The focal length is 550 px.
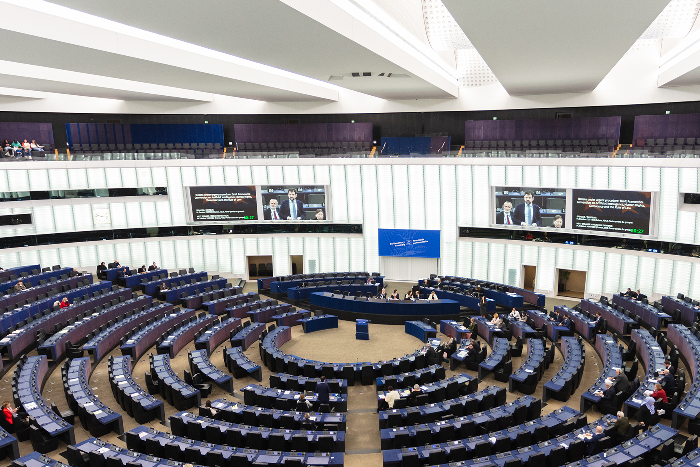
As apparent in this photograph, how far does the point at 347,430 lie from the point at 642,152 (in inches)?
828

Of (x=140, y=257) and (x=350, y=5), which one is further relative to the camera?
(x=140, y=257)

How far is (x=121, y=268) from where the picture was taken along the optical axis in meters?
31.4

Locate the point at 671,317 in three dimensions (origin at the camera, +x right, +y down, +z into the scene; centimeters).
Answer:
(1331, 347, 2164)

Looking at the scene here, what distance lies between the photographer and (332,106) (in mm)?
36114

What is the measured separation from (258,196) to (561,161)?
1768cm

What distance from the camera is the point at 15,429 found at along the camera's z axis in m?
14.4

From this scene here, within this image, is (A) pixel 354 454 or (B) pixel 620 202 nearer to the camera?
(A) pixel 354 454

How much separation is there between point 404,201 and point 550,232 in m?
8.76

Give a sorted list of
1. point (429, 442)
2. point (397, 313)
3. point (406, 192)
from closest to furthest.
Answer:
point (429, 442)
point (397, 313)
point (406, 192)

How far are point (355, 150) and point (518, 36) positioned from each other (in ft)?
64.6

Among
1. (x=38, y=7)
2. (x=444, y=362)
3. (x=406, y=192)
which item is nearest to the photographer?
(x=38, y=7)

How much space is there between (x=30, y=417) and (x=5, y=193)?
21485 mm

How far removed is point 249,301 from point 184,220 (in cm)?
976

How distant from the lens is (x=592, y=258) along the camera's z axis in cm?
2889

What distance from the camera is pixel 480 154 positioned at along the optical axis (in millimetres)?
31362

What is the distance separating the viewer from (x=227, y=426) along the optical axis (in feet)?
45.3

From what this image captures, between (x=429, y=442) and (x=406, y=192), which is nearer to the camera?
(x=429, y=442)

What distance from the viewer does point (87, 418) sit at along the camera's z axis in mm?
15099

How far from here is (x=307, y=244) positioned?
35.6 meters

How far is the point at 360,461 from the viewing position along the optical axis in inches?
526

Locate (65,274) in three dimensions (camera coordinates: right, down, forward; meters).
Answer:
(-14.70, 2.27, 29.75)

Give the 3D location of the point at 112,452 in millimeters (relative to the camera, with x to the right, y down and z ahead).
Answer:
(-5255, 4893, 12229)
